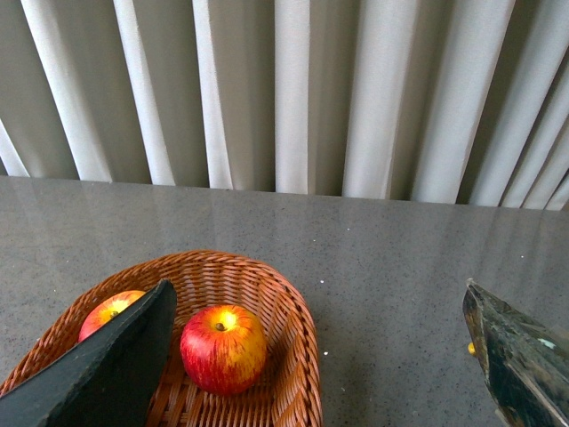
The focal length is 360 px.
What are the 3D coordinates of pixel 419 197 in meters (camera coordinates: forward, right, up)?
(0.696, 0.266, 0.040)

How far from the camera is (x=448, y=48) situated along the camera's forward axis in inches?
21.56

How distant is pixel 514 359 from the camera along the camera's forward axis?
0.08 meters

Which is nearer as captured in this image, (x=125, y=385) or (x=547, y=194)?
(x=125, y=385)

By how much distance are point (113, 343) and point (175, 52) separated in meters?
0.62

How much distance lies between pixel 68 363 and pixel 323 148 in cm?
62.0

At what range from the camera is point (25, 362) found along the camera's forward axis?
0.29 m

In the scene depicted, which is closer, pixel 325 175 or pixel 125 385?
pixel 125 385

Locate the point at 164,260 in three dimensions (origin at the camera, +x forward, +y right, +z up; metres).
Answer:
(0.400, -0.135, -0.047)

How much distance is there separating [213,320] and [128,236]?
33.0 centimetres

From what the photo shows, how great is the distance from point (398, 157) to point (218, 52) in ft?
1.19

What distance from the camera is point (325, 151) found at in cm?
66.4

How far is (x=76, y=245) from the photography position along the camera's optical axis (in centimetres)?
54.6

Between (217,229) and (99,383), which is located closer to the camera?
(99,383)

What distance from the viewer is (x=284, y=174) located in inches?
26.62

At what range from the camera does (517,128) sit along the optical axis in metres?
0.58

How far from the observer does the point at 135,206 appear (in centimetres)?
65.4

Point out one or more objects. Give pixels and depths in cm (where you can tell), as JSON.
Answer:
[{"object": "red apple", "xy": [222, 348], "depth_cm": 28.1}, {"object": "yellow-streaked apple", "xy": [108, 311]}]
